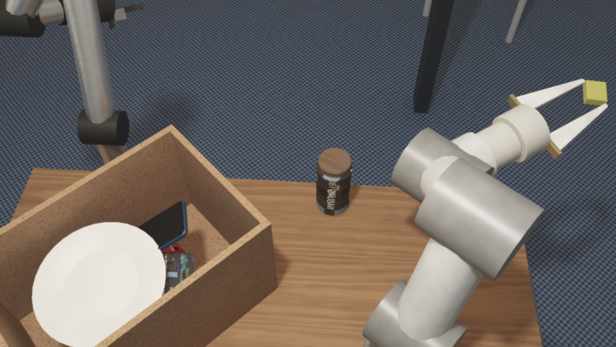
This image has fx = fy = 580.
Comparing pixel (541, 33) with the jar at (333, 181), the object at greater depth is pixel (541, 33).
Between the plate at (97, 282) and the block at (595, 92), the distance is 83.8 cm.
The plate at (97, 282) is at a depth of 88.1 cm.
The image puts pixel (417, 230) at a depth of 109.6 cm.
Of pixel (599, 20) and pixel (114, 250), the more distant from the viewpoint is pixel (599, 20).
